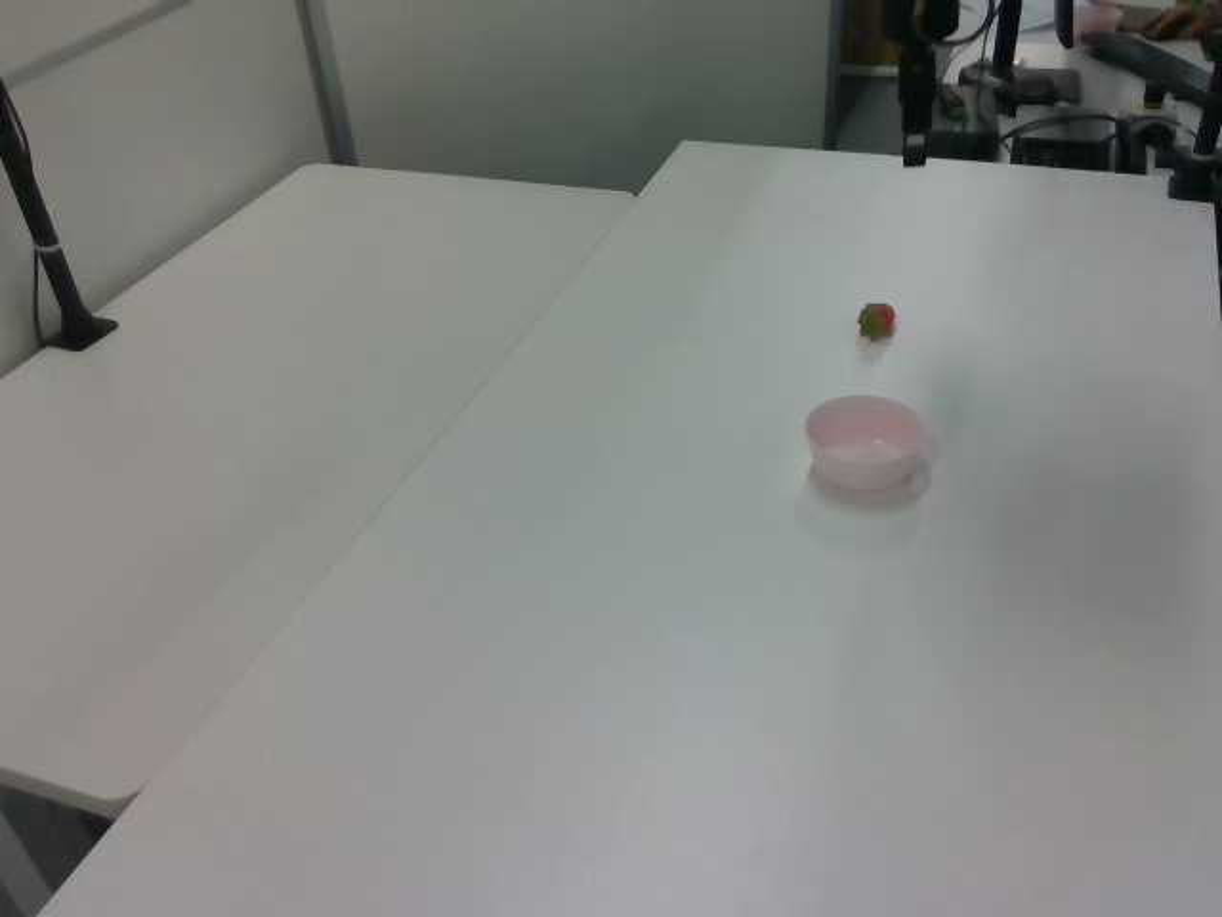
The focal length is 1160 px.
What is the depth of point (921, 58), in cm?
108.6
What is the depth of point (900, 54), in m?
1.13
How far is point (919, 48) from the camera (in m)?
1.08
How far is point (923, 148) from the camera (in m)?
1.12
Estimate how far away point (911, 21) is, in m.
1.07
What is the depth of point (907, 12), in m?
1.06
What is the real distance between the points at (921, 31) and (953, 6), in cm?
3.6
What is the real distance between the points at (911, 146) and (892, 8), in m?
0.13
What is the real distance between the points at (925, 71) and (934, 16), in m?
0.05
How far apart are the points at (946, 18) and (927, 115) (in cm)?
8.7
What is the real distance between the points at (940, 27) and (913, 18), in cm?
2.7
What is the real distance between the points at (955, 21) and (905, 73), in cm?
7.1
